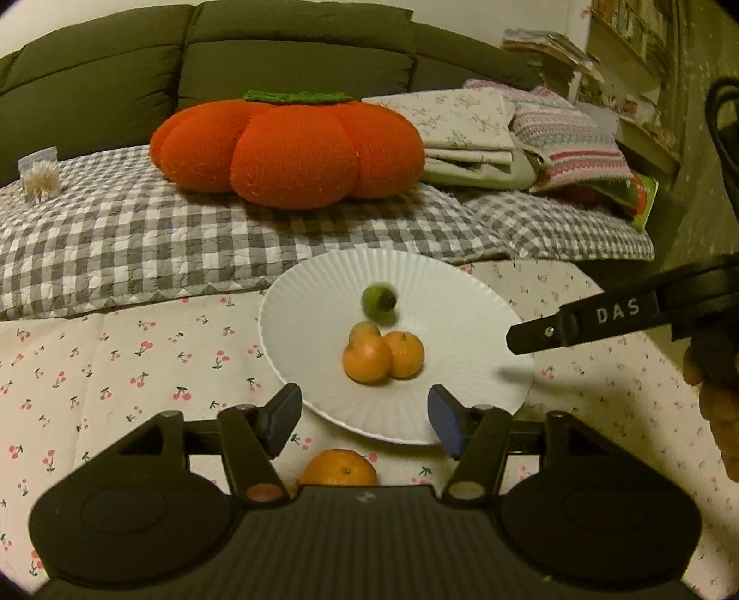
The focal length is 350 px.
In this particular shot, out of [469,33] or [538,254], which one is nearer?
[538,254]

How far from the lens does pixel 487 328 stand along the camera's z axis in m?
0.290

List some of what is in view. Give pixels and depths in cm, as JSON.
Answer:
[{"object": "orange pumpkin cushion", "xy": [287, 147], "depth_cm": 29.5}, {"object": "white ribbed plate", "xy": [462, 300], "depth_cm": 31.6}, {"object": "green fruit", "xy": [379, 299], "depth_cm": 28.9}, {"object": "grey checked blanket", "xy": [139, 240], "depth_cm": 28.4}]

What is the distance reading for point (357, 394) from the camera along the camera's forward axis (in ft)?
0.745

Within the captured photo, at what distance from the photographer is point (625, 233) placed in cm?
61.5

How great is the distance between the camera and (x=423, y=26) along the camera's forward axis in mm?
763

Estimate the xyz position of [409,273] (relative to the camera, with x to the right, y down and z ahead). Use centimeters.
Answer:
(4.4, -3.6, 33.2)

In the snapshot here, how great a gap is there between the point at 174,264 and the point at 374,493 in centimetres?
30.4

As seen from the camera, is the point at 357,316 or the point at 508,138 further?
the point at 508,138

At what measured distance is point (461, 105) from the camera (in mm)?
590

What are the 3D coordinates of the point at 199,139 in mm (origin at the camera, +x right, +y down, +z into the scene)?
(-166, -172, 287)

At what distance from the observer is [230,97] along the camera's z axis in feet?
2.107

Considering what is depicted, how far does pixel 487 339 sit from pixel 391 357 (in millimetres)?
96

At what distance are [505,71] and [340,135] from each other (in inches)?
36.28

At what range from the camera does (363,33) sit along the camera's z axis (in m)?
0.667

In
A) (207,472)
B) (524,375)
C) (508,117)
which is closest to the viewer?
(207,472)

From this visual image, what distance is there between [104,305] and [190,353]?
115mm

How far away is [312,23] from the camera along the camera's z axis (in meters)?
0.624
